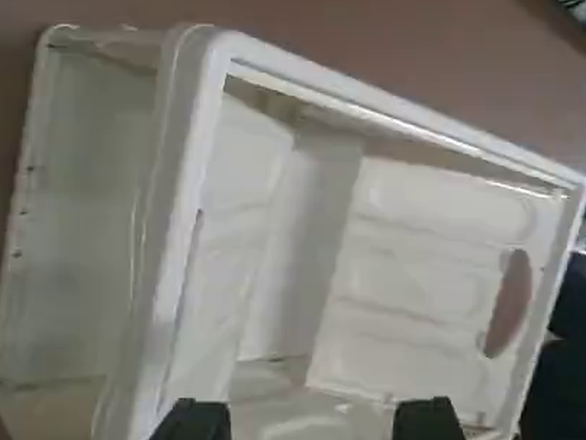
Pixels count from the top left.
**Which one's nearer, the spot at pixel (x=6, y=129) or the spot at pixel (x=231, y=41)?**
the spot at pixel (x=231, y=41)

**The spot at pixel (x=475, y=292) closer than the spot at pixel (x=60, y=276)?**
no

**What's the spatial distance between the spot at pixel (x=60, y=276) and the spot at pixel (x=454, y=211)?**
13.8 inches

**Along the viewing direction, how far away is the spot at pixel (x=454, y=211)?**
21.2 inches

**how far is it the spot at pixel (x=5, y=228) to the spot at pixel (x=6, y=129)**
2.8 inches

**Please tell me the depth of the spot at pixel (x=95, y=373) as seen from the camera.**
18.3 inches

**Give me the depth of the spot at pixel (x=5, y=228).**
16.7 inches

